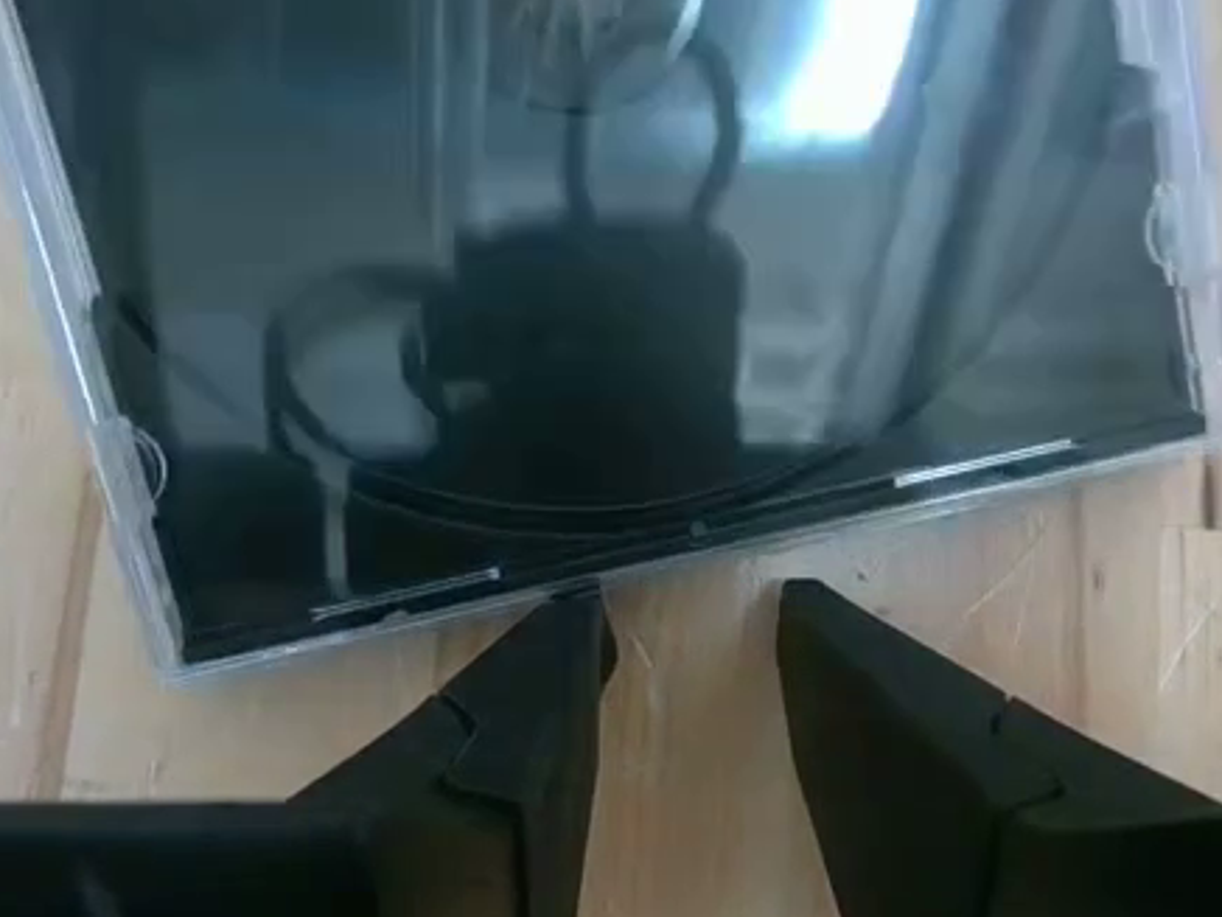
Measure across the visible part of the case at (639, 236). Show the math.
Physical size ≈ 13.0 cm
Edge pixels: (47, 315), (1208, 162)
Size in the image = √((1208 - 47)² + (315 - 162)²) = 1171 px
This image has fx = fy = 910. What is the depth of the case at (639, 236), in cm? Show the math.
Depth = focal length × physical size / size in the image = 910 × 13.0 / 1171 = 10.1 cm
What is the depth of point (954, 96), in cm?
10.1
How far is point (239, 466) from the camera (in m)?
0.10
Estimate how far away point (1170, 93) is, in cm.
10.0
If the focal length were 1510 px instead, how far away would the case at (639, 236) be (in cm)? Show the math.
Depth = focal length × physical size / size in the image = 1510 × 13.0 / 1171 = 16.8 cm
